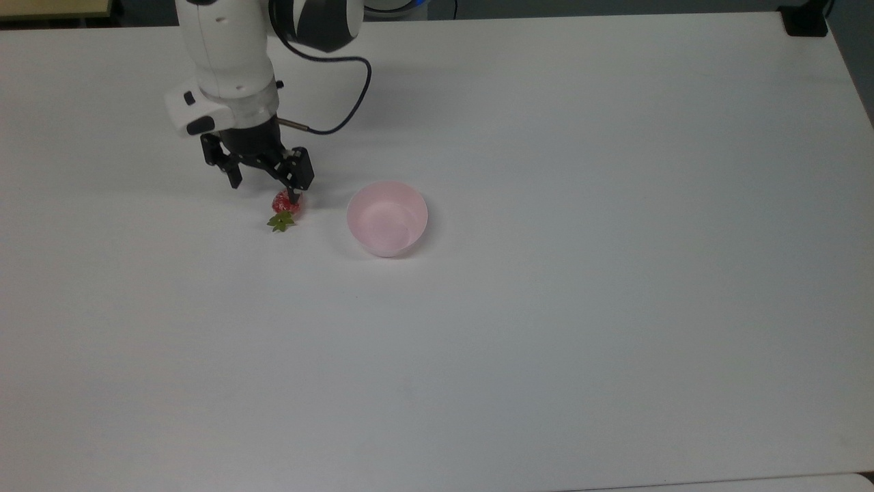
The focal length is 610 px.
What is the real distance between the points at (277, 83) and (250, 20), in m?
0.13
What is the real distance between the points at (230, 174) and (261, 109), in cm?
18.0
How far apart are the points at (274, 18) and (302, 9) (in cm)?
3.7
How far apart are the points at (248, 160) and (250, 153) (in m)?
0.06
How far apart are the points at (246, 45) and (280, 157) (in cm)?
19.0
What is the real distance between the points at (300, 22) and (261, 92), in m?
0.09
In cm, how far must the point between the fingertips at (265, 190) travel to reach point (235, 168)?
5.2
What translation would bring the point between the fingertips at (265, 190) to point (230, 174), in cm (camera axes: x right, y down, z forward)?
-4.3, -2.0, -2.7
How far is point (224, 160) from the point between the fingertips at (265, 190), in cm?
7.2
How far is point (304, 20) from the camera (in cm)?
68.0
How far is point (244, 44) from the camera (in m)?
0.64
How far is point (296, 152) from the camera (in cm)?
80.4
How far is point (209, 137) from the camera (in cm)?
81.1
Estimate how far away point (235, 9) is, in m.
0.61
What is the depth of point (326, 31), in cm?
68.3
